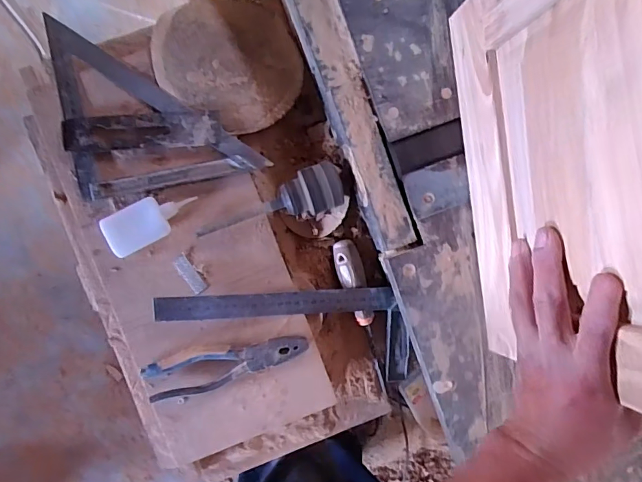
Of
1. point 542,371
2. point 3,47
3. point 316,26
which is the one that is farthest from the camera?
point 3,47

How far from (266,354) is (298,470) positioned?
272 mm

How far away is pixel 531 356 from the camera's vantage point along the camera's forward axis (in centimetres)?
35.2

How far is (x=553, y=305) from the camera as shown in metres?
0.34

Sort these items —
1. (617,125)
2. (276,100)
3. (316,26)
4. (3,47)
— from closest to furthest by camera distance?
(617,125), (316,26), (276,100), (3,47)

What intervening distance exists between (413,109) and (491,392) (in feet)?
1.02

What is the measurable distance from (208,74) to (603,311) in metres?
0.44

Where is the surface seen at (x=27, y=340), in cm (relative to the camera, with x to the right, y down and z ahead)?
(-80.6, 27.3, 115.9)

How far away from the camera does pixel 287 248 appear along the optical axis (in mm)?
524

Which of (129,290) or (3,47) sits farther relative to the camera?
(3,47)

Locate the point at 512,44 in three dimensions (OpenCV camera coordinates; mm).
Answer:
(162, -166, 384)

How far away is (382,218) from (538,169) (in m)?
0.16

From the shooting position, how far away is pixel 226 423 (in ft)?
1.67

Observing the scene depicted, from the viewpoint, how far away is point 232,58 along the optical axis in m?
0.51

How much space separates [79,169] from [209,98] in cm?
16.6

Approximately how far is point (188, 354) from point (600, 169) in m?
0.43

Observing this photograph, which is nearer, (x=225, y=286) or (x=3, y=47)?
(x=225, y=286)

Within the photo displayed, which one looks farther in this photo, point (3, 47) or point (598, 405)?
point (3, 47)

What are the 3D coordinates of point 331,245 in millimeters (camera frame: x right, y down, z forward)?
(12, 6, 530)

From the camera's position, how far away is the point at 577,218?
1.075 feet

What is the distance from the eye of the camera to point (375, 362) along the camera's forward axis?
1.813 ft

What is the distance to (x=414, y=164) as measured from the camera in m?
0.47

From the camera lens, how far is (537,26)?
0.35m
